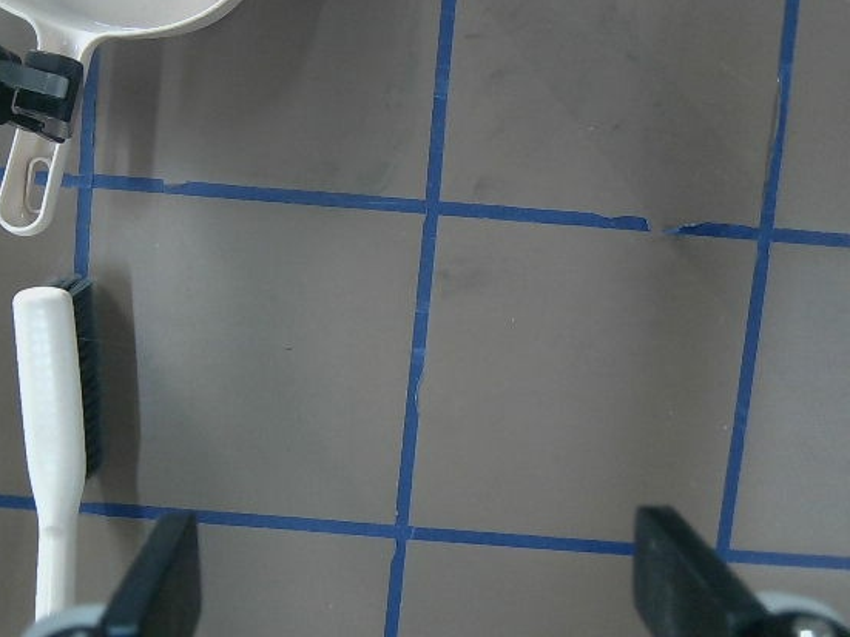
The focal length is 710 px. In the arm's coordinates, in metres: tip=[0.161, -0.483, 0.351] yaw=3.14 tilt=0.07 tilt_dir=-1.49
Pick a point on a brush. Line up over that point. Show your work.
Brush: pixel (53, 316)
Spot straight below the gripper: (381, 334)
Gap right in the image ≈ -0.210 m
Gap up in the image ≈ 0.022 m
Image right, in the arm's axes = (cos(yaw), sin(yaw)) = (cos(3.14), sin(3.14)) = (-1.000, 0.002)
Image up, in the arm's axes = (-sin(yaw), cos(yaw)) = (-0.002, -1.000)
Move = gap right × image right + gap up × image up = -0.210 × (-1.000, 0.002) + 0.022 × (-0.002, -1.000) = (0.210, -0.022) m
Target = tip + move = (0.161, -0.483) + (0.210, -0.022) = (0.371, -0.505) m
Distance to move = √(0.210² + (-0.022)²) = 0.211 m
Lined up already (within 0.02 m)? 0.211 ≥ 0.02, so no
